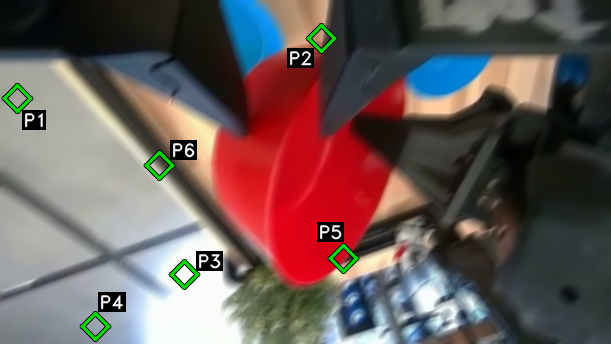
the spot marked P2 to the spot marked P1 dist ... 1305 mm
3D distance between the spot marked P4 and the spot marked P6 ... 2463 mm
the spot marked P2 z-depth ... 364 mm
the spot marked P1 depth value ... 1112 mm
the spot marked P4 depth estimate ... 2189 mm
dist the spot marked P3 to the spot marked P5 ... 2078 mm
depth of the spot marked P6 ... 419 mm
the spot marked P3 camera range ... 2005 mm
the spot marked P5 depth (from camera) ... 193 mm
